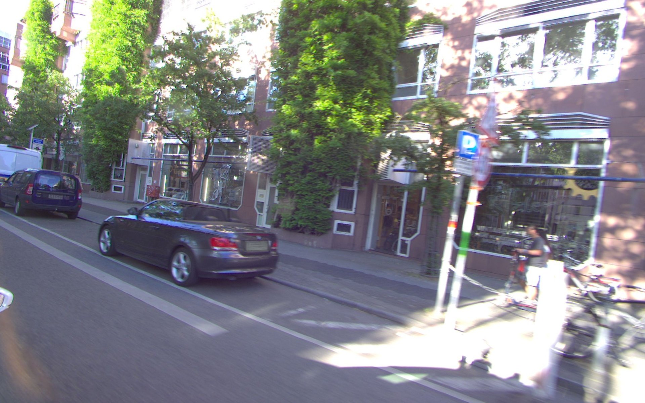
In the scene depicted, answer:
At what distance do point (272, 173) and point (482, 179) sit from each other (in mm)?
12573

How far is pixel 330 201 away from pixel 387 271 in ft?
13.2

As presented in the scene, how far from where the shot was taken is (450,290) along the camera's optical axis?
8.05m

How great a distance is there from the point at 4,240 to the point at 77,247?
134cm

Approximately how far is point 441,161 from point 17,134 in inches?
1634

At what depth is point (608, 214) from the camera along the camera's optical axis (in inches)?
360

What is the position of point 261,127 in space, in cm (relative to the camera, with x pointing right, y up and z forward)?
(-330, 422, 1749)

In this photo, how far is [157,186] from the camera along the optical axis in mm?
23002

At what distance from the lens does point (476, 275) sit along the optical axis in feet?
35.7

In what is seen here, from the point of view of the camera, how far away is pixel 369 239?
13.4 meters

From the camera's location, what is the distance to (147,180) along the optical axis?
2433 cm

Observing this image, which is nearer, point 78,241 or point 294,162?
point 78,241

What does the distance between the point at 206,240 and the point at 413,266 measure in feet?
25.2

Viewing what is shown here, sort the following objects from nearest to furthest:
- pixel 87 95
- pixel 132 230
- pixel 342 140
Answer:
pixel 132 230, pixel 342 140, pixel 87 95

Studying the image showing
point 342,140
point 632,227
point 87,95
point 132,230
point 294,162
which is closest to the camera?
point 132,230

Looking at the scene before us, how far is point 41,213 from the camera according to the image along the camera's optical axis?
12778 millimetres

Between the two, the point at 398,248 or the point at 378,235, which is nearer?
the point at 398,248

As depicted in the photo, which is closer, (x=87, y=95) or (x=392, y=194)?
(x=392, y=194)

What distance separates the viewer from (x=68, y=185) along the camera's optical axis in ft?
41.1

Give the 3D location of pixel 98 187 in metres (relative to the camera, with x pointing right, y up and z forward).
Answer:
(-16.73, 1.67, 24.61)

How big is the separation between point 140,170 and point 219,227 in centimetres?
2328

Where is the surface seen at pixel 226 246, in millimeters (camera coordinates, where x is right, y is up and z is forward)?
(-1565, -550, 5312)

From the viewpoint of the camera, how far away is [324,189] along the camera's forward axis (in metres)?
12.3
